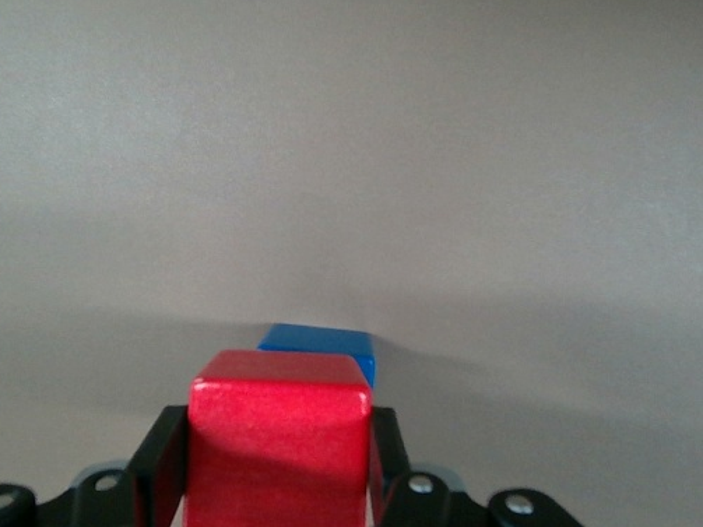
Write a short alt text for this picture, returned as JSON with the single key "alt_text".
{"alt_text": "A red block between black gripper jaws, with a blue block just behind it on a plain grey surface"}
In this image, is point [235, 506] over 100 mm away from the camera?
yes
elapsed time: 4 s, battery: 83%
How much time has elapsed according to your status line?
The elapsed time is 4 s.
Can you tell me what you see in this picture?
I see a red block between the black jaws of my gripper, with a blue block partly hidden behind it against a plain grey surface.
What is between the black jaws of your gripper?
A red block
So how far away from us is the red block at [280, 468] in this picture in millimeters? Roughly is fine. Number only.
148
Compute the depth of point [397, 243] in camera coordinates. Answer in millimeters. Roughly is fine. Number only.
260
